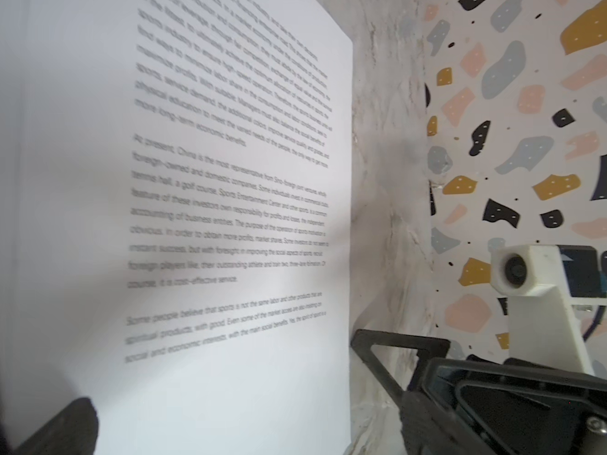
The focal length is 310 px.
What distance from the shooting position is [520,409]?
165 millimetres

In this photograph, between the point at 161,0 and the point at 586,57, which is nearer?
the point at 161,0

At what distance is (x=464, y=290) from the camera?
512mm

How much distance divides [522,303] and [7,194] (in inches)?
11.12

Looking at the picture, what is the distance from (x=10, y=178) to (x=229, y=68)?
103 millimetres

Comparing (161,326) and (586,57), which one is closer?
(161,326)

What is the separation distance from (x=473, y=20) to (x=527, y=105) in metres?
0.124

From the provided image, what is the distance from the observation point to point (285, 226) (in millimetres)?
180

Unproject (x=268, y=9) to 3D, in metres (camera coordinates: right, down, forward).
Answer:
(-0.021, -0.110, 0.171)

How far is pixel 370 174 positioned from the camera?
0.284m

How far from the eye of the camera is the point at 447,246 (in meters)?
0.513

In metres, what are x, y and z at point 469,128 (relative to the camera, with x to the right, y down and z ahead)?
(0.218, -0.125, 0.478)

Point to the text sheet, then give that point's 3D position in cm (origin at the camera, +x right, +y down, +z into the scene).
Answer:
(196, 190), at (-4.7, -1.5, 12.8)

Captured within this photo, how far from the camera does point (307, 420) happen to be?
19.5cm

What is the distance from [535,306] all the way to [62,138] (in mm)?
271

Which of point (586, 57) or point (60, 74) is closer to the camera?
point (60, 74)

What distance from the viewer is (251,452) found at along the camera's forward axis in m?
0.153

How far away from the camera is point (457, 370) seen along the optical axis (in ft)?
0.533
